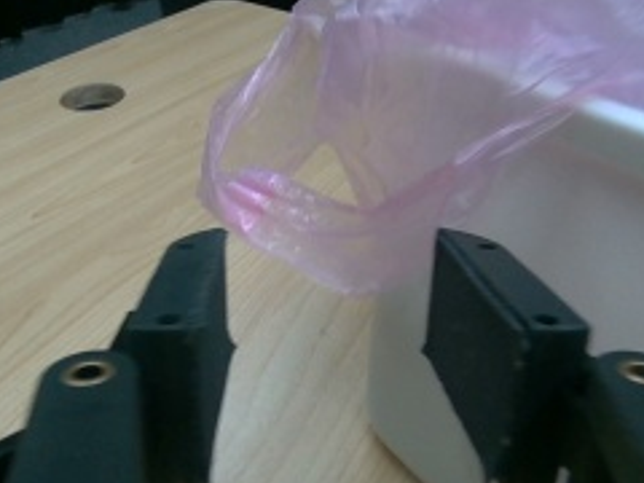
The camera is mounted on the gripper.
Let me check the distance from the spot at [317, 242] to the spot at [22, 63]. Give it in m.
Approx. 2.328 m

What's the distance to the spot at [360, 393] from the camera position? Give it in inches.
Approx. 9.5 in

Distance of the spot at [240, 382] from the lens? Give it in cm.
Approx. 24.2 cm

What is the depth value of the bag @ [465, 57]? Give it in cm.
Approx. 13.5 cm

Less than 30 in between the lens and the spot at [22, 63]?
No

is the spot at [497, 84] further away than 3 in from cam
Yes

